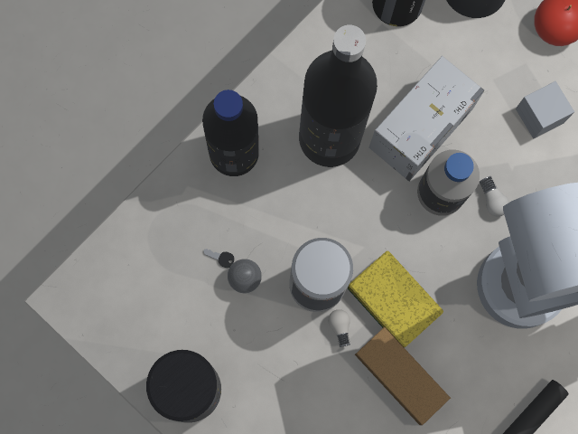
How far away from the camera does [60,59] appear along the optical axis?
188.2 cm

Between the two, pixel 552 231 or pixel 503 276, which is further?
pixel 503 276

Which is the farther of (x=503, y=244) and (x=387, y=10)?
(x=387, y=10)

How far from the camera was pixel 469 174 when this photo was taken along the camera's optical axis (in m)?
1.070

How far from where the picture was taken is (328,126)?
1.041 metres

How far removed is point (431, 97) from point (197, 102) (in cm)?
80.9

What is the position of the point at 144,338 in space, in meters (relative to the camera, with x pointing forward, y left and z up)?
(1.142, 0.169, -0.141)

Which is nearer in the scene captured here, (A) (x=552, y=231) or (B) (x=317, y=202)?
(A) (x=552, y=231)

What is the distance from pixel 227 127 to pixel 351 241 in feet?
0.749

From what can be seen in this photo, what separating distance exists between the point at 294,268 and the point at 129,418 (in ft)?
2.664

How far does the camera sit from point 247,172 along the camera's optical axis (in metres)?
1.188

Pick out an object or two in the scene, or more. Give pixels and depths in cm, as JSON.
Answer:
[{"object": "bottle", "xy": [337, 100], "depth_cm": 99.0}, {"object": "ball", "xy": [244, 276], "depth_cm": 112.1}]

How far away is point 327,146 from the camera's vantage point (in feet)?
3.648

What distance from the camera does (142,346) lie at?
3.740 ft

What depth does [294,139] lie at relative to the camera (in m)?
1.199

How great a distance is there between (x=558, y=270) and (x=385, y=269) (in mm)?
348

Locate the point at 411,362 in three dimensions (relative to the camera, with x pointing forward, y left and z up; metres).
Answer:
(1.120, -0.140, -0.166)

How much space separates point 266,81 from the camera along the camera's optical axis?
121.4 cm
